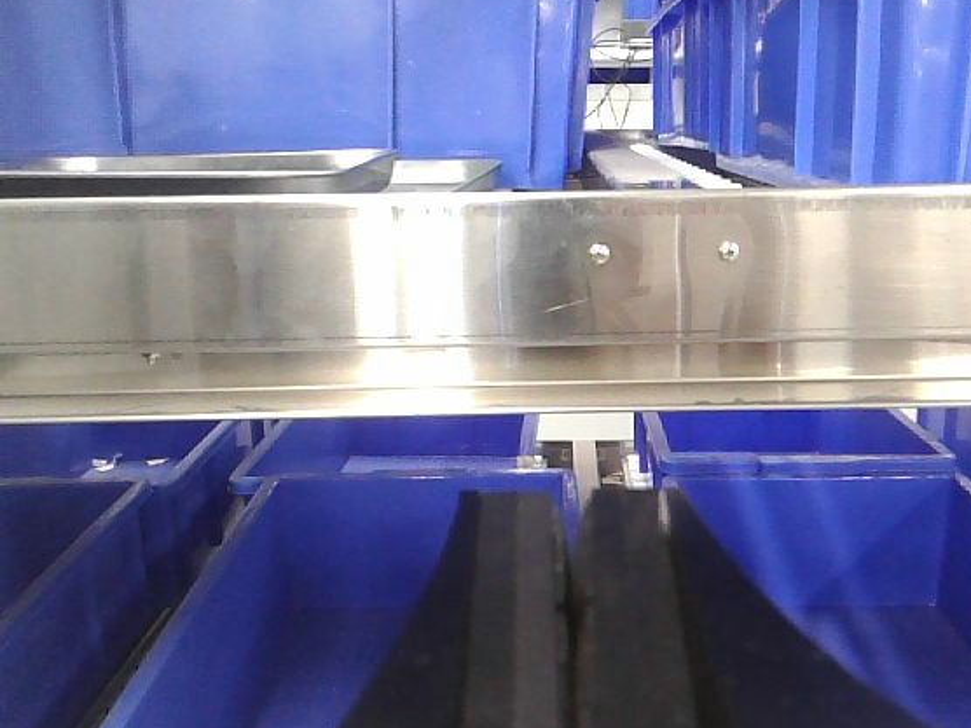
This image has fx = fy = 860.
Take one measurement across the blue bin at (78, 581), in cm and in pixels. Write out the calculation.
Real size ≈ 25.1 cm
Endpoints: (78, 484), (78, 723)
Size in the image = 723 - 484 = 239 px
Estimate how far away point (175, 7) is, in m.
0.574
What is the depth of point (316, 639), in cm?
96.5
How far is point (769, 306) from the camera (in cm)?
36.9
